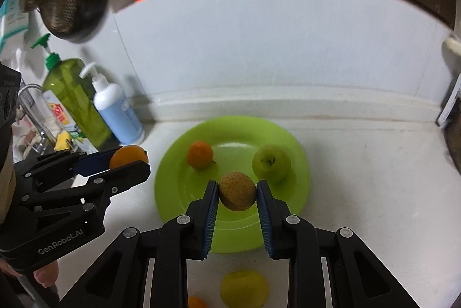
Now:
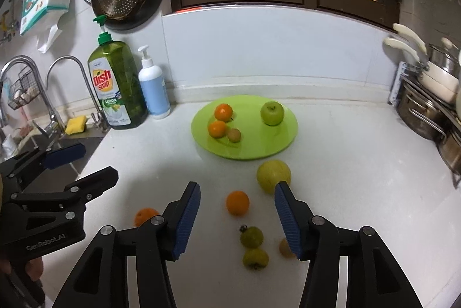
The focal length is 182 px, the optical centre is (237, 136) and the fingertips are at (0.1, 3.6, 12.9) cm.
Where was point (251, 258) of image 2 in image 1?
out of view
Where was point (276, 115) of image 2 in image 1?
[275, 169]
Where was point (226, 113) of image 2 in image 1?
[201, 158]
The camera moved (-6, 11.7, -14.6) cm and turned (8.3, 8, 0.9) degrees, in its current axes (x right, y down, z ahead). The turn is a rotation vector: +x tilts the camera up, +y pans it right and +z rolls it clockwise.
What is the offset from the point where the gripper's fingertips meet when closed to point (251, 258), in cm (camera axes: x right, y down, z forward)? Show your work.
Same point in image 1: out of view, so can't triangulate
Estimated depth ~ 16.6 cm
Right of the camera ~ 1.5 cm
Down from the camera ~ 13.3 cm
Offset = (right, down, depth) - fingertips = (1.5, 13.3, 16.6) - (0.1, 3.6, 12.9) = (1.4, 9.7, 3.7) cm
Between the fingers? no
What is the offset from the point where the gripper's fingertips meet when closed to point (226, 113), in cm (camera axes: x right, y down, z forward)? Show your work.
Same point in image 1: (201, 158)
Lens distortion: small
Corrected for the turn = (201, 158) rotated by (-8.3, -8, -0.9) degrees = (173, 188)
Shift in y = 188 - 113 = 75 px
Pixels from centre = 188 - 136 = 52 px
Depth = (focal length * move down - pixels from centre * move ahead) / shift = (182 * 11.7 - 52 * (-14.6)) / 75 = (2129.4 - (-759.2)) / 75 = 2888.6 / 75 = 38.5 cm
Right of the camera = (x - centre x) * depth / focal length = (226 - 237) * 38.5 / 182 = -2.3 cm
Down from the camera = (y - centre y) * depth / focal length = (113 - 136) * 38.5 / 182 = -4.9 cm
Offset = (right, down, depth) - fingertips = (-2.3, -4.9, 38.5) - (0.1, 3.6, 12.9) = (-2.4, -8.5, 25.6) cm
Between the fingers? no
